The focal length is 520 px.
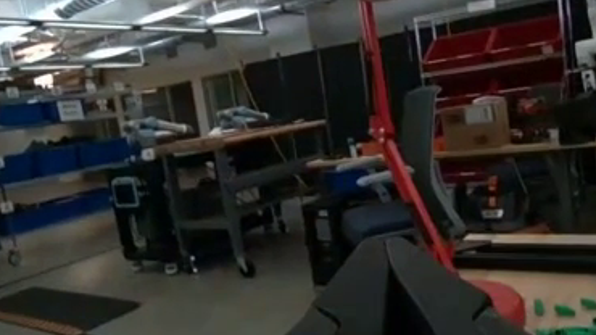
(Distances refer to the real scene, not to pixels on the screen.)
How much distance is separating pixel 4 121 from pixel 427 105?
4.522 meters

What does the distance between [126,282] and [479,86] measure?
3221 mm

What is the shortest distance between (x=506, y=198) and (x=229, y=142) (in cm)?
200.9

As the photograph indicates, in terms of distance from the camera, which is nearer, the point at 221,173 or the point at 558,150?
the point at 558,150

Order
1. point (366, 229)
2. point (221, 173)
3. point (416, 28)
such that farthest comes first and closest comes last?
point (416, 28) → point (221, 173) → point (366, 229)

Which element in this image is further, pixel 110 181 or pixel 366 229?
pixel 110 181

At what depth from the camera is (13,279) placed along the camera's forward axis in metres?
4.698

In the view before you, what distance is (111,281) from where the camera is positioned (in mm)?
4183

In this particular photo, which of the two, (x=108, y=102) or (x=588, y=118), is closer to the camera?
(x=588, y=118)

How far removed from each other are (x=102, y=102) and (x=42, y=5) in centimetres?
110.3

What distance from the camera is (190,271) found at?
4086mm

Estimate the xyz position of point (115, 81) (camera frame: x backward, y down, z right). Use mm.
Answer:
(-5928, -940, -1984)

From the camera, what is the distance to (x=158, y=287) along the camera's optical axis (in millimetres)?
3838

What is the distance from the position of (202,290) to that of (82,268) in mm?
1697

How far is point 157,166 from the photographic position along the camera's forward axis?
4176 mm

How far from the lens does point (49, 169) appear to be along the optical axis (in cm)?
536.2

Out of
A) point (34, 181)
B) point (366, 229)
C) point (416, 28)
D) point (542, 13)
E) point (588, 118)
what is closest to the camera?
point (588, 118)

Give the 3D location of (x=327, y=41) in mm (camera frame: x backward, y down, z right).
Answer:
(-5390, -1298, 318)

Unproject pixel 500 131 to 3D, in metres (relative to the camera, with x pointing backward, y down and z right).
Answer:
(-2.731, -0.195, 1.093)

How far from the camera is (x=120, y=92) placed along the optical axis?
5.806 m

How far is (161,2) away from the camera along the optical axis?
225.98 inches

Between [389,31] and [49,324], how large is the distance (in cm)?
375.6

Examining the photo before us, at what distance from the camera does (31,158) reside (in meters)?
5.304
